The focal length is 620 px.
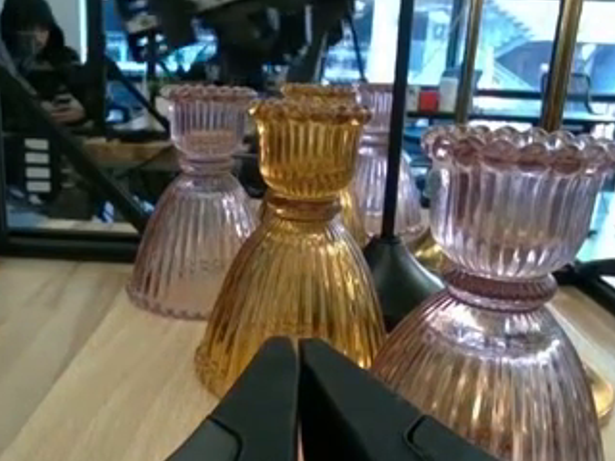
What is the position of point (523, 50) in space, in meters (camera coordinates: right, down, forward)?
(1.529, -1.278, 4.693)

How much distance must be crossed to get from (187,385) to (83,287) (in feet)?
1.69

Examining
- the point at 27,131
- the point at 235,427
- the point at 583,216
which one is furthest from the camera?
the point at 27,131

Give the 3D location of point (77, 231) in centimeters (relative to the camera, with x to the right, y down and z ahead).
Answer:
(-30.0, 0.1, 79.2)

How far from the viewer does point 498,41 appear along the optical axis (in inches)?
185.85

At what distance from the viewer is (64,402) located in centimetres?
18.3

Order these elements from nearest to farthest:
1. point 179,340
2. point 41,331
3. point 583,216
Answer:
point 583,216, point 179,340, point 41,331

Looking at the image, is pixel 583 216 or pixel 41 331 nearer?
pixel 583 216

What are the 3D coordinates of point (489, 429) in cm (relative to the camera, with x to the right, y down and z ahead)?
(3.7, 4.1, 13.1)

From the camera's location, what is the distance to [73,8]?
3.10 meters

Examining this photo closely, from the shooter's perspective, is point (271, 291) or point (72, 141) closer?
point (271, 291)

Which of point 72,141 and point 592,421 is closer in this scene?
point 592,421

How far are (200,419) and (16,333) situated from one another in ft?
1.42

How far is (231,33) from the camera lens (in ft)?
1.63

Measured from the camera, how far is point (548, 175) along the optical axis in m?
0.12

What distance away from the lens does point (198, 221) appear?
0.851 ft

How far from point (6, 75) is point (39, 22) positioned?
224.5cm

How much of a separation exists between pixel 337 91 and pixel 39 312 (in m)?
0.50

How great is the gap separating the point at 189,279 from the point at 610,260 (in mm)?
661

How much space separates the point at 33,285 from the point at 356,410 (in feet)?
2.18

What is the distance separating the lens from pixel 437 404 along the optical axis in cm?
13.7

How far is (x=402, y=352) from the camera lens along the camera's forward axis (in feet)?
0.49

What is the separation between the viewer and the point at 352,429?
7.3 cm
